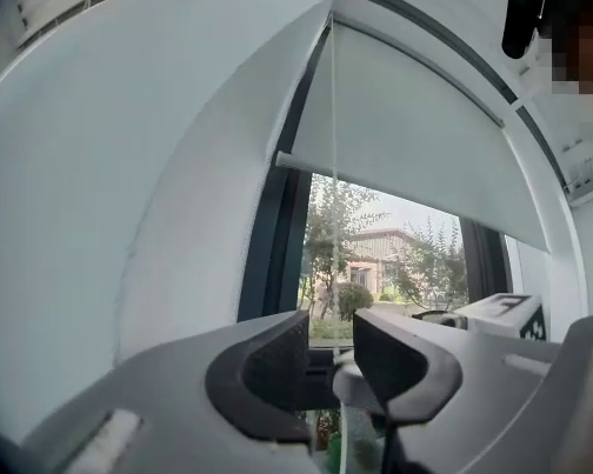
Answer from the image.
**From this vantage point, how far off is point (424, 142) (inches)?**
13.4 in from the camera.

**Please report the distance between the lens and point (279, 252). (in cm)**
31.2 cm or so.

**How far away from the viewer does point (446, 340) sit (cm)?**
I'd estimate 5.6 cm.

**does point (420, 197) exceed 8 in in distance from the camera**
yep

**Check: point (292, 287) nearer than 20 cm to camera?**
nope

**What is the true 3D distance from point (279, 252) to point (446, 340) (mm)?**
About 273 mm, straight-line.

